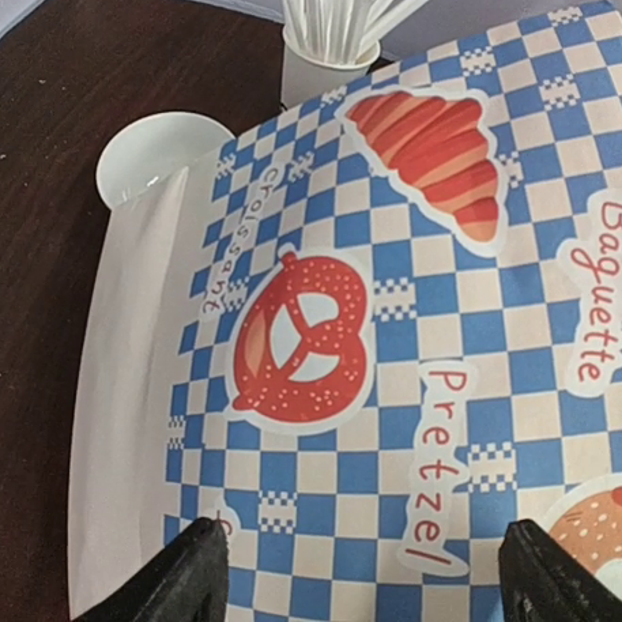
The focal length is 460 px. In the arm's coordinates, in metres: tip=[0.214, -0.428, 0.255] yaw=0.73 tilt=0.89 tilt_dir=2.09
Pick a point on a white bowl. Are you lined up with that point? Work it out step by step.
White bowl: pixel (159, 153)
Going straight down, the gripper lands at: (281, 519)
Gap right in the picture ≈ -0.131 m
Gap up in the picture ≈ 0.278 m
Picture right, in the arm's axes = (cos(yaw), sin(yaw)) = (cos(0.73), sin(0.73)) = (0.745, 0.667)
Picture up, in the arm's axes = (-sin(yaw), cos(yaw)) = (-0.667, 0.745)
Move = gap right × picture right + gap up × picture up = -0.131 × (0.745, 0.667) + 0.278 × (-0.667, 0.745) = (-0.283, 0.120) m
Target = tip + move = (0.214, -0.428) + (-0.283, 0.120) = (-0.069, -0.308) m
Distance to move = √((-0.283)² + 0.120²) = 0.307 m
Lined up (within 0.02 m)? 0.307 ≥ 0.02, so no
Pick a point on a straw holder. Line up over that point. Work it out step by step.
Straw holder: pixel (323, 51)
Going straight down, the gripper lands at: (281, 519)
Gap right in the picture ≈ -0.006 m, after correcting for the viewing angle (in raw pixels, the point is right of the landing spot)
Gap up in the picture ≈ 0.340 m
Picture right, in the arm's axes = (cos(yaw), sin(yaw)) = (cos(0.73), sin(0.73)) = (0.745, 0.667)
Picture up, in the arm's axes = (-sin(yaw), cos(yaw)) = (-0.667, 0.745)
Move = gap right × picture right + gap up × picture up = -0.006 × (0.745, 0.667) + 0.340 × (-0.667, 0.745) = (-0.231, 0.249) m
Target = tip + move = (0.214, -0.428) + (-0.231, 0.249) = (-0.017, -0.179) m
Distance to move = √((-0.231)² + 0.249²) = 0.340 m
Already lined up (within 0.02 m)? 0.340 ≥ 0.02, so no
